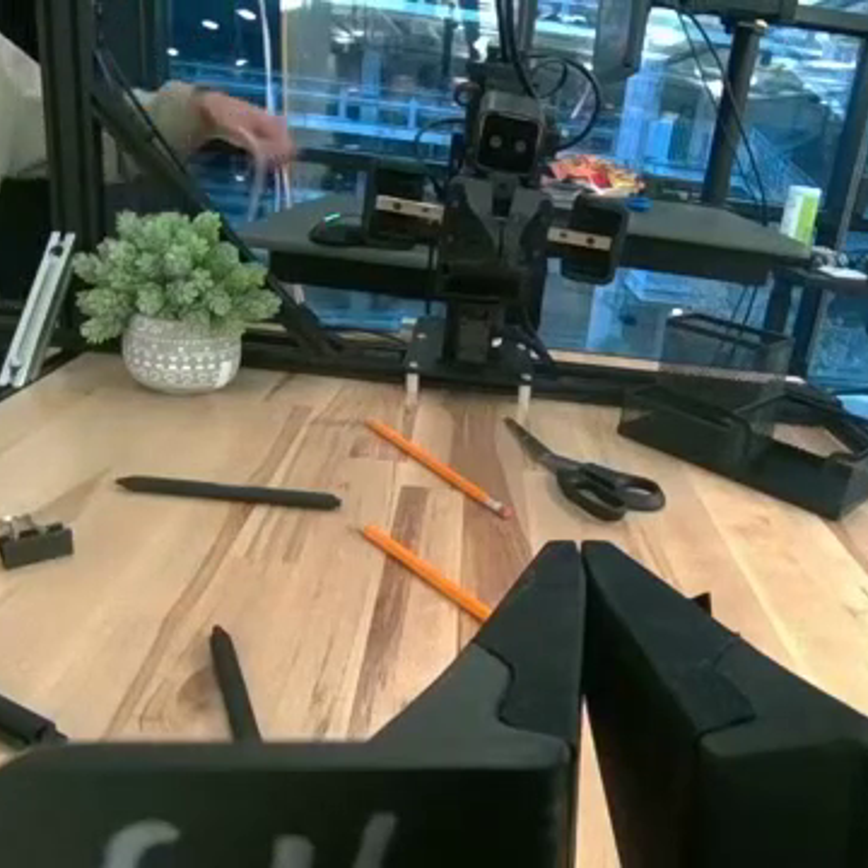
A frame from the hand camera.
> Is the pencil at pixel (420, 567) on the left or right of the gripper as seen in the photo?
left
> Must the jaws be moved left so they line up with the black binder clip?
yes
> How far past the fingertips, in the pointing direction, is the black binder clip (mm)? Roughly is fine. Digits only.
260
